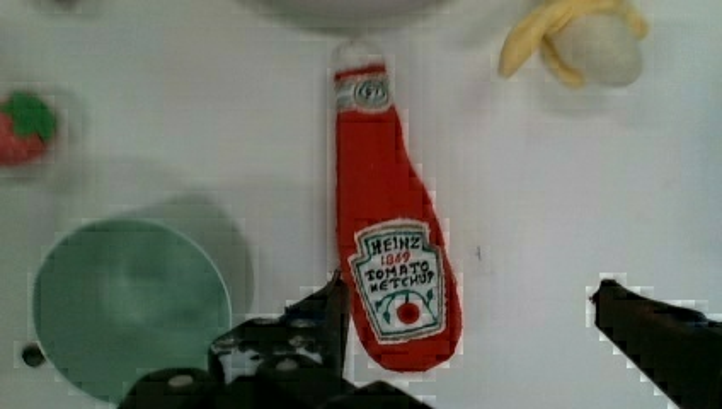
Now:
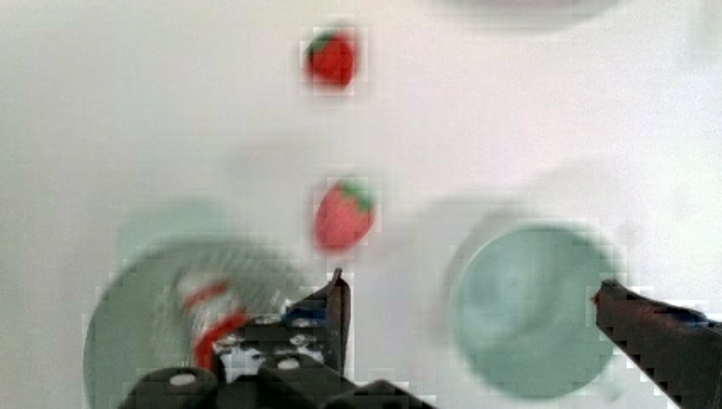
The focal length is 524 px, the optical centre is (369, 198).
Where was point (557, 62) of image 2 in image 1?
out of view
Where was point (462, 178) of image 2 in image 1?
out of view
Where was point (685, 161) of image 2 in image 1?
out of view
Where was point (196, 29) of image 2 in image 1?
out of view
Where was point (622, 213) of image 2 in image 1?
out of view
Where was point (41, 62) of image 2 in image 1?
out of view
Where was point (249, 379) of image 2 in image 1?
on the gripper
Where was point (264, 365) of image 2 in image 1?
on the gripper
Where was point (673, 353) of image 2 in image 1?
on the gripper
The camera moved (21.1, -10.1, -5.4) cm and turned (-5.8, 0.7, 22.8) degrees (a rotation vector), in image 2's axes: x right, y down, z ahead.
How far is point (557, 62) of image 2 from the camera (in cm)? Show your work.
In image 1: out of view, so can't triangulate
Depth ≈ 42.7 cm
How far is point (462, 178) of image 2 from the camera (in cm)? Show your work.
In image 1: out of view, so can't triangulate
Depth ≈ 41.8 cm
